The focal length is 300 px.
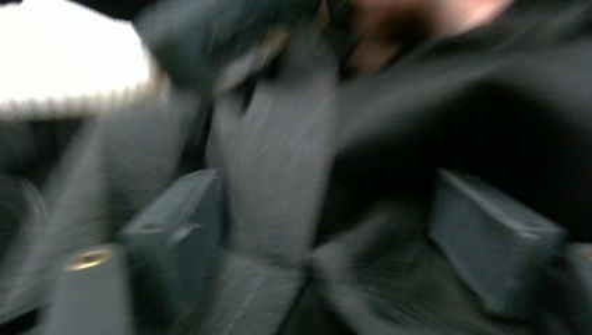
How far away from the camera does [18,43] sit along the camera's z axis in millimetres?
333
